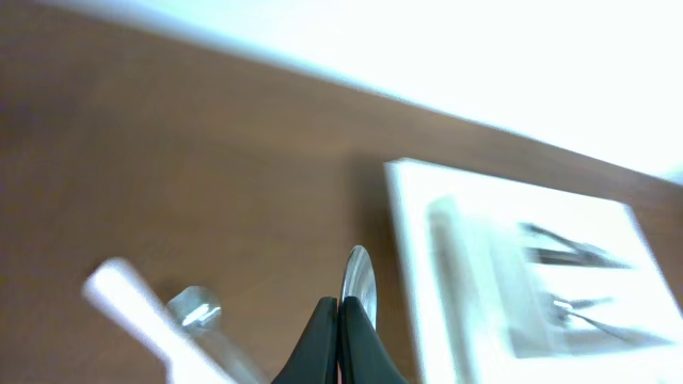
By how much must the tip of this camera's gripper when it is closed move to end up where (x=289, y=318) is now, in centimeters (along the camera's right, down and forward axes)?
(-4.8, 8.3, 22.7)

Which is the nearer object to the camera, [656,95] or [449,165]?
[449,165]

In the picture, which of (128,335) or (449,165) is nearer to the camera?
(128,335)

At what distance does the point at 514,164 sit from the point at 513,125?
83mm

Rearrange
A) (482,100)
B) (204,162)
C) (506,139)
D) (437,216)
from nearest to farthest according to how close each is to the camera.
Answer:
1. (204,162)
2. (437,216)
3. (482,100)
4. (506,139)

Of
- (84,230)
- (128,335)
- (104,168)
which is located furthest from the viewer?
(104,168)

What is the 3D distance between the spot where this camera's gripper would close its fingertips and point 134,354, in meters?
0.25

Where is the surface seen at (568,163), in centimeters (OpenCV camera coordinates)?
(42.6, -5.5, 64.8)

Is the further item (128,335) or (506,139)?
(506,139)

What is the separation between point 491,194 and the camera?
0.45 meters

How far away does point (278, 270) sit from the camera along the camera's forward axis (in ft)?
1.12

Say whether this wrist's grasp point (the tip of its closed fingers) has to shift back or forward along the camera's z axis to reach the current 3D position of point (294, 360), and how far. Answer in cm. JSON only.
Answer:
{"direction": "back", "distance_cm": 3.3}

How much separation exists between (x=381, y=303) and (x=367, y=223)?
0.09 meters

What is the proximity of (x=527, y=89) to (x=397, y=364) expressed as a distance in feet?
1.49

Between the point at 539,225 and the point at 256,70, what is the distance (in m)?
0.46

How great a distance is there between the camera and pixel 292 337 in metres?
0.32

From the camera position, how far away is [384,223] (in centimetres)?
41.7

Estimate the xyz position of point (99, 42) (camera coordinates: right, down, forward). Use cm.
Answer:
(-27.2, -16.9, 38.5)

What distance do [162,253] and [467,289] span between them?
314 millimetres

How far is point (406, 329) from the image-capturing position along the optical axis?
362 mm

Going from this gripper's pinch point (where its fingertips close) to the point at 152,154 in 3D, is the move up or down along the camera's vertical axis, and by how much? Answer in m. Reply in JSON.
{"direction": "up", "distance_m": 0.073}

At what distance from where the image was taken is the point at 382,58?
0.48 m

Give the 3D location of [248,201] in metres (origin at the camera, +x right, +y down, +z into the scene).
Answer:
(-0.098, 0.008, 0.362)

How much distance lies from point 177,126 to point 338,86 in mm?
230

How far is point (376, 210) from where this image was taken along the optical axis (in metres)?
0.42

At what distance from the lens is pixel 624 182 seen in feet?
2.29

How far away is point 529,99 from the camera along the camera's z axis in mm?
560
